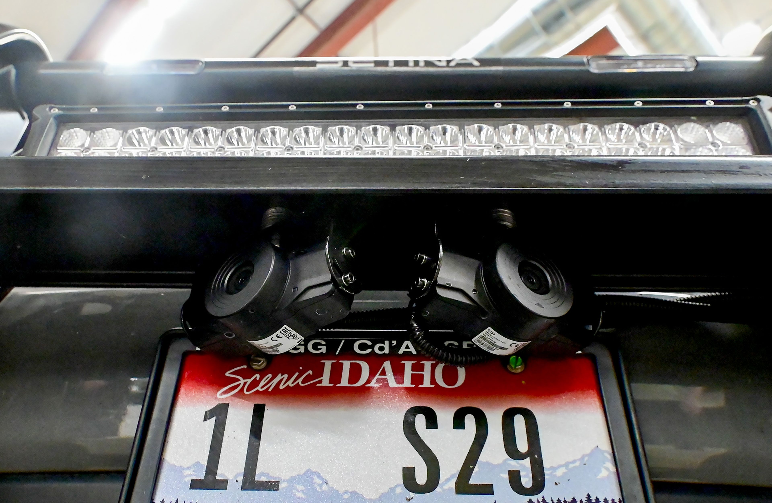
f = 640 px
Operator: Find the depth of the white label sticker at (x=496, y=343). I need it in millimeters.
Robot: 438 millimeters
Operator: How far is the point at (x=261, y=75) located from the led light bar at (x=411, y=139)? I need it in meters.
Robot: 0.134 meters
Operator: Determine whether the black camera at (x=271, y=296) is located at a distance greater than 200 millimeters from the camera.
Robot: yes
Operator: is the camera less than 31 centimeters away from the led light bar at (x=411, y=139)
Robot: no
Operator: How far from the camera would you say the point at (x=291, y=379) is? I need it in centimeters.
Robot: 48.7 centimeters
